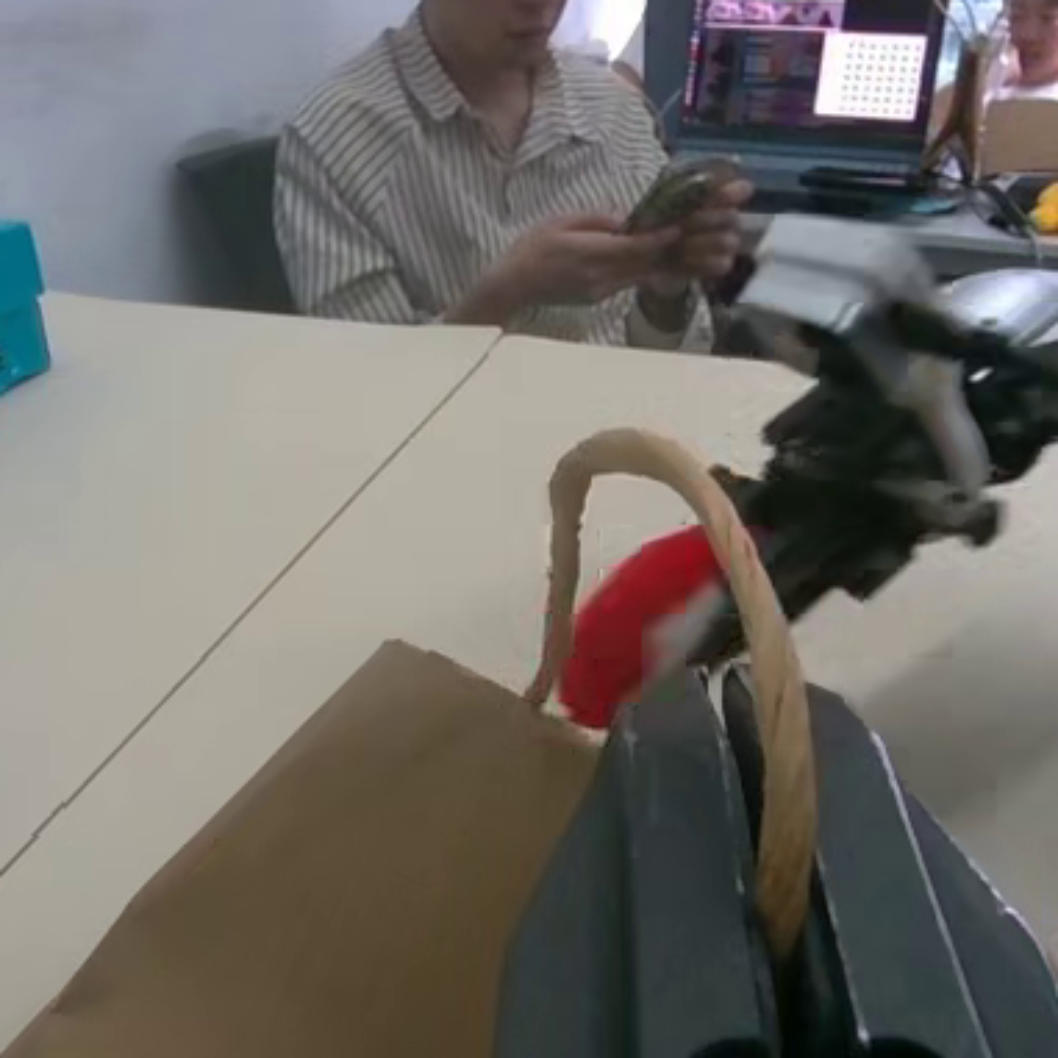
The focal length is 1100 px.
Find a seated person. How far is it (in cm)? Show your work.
Location: (517, 170)
Opposite edges: (290, 117), (666, 154)
Size in the image = sqrt((666 - 290)^2 + (154 - 117)^2) = 378 px
True size: about 34.7 cm
Distance = focal length * true size / size in the image = 1100 * 34.7 / 378 = 101.0 cm
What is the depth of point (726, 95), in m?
1.230
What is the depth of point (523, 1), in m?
0.894
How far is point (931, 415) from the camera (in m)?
0.322
